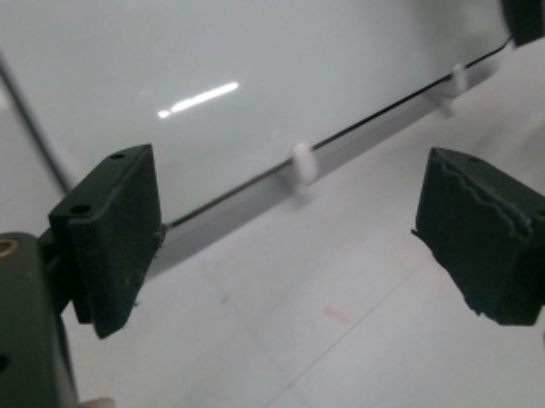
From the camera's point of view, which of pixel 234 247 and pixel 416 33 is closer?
pixel 234 247

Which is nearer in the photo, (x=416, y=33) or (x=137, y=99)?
(x=137, y=99)

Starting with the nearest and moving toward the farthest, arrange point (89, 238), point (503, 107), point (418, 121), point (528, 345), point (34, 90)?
point (89, 238)
point (34, 90)
point (528, 345)
point (418, 121)
point (503, 107)

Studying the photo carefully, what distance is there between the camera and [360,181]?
0.813 feet

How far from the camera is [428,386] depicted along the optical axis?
0.178 meters

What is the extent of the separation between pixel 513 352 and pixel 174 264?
0.608ft

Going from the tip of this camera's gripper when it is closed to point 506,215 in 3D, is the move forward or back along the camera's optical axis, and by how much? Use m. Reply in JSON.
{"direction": "back", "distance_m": 0.031}

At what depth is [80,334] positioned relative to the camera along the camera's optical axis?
16.6 cm

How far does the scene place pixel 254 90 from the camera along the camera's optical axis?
18.9cm

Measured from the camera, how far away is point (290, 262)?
20.4 cm

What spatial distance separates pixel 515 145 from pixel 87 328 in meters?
0.328

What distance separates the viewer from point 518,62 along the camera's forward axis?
0.380 m

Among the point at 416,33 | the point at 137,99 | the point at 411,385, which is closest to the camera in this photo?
the point at 137,99

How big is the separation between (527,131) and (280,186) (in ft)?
0.756

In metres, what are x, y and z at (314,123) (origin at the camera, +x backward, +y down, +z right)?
(-0.216, -0.047, 0.024)

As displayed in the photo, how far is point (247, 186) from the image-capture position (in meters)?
0.197

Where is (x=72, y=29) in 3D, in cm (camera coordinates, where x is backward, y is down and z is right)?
(-13.9, -6.7, -7.6)

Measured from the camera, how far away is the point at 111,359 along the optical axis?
0.162m

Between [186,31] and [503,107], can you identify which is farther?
[503,107]

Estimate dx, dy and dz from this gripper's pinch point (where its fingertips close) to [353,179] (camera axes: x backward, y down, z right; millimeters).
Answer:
(-140, -12, 51)

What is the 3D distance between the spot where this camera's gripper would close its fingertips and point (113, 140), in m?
0.087

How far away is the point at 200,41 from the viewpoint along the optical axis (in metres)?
0.169

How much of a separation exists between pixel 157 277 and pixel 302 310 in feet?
0.248

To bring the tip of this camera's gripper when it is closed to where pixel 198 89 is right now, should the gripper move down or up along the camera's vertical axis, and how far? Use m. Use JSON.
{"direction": "up", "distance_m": 0.049}

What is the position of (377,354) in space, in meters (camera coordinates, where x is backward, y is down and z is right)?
(-0.183, 0.075, 0.052)

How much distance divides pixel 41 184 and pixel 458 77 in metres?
0.299

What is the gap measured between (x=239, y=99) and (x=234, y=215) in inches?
2.62
